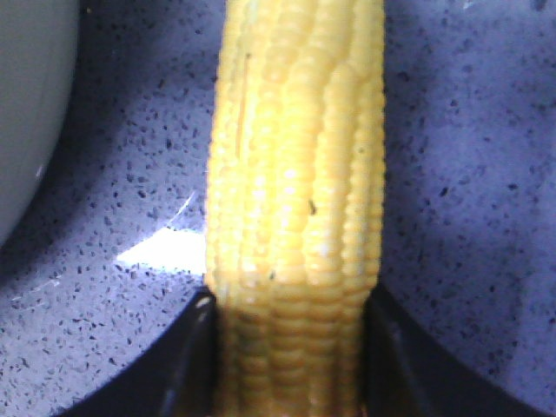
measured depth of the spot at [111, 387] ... 2.8 inches.
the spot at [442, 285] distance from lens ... 5.2 inches.
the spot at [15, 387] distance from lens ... 6.1 inches.
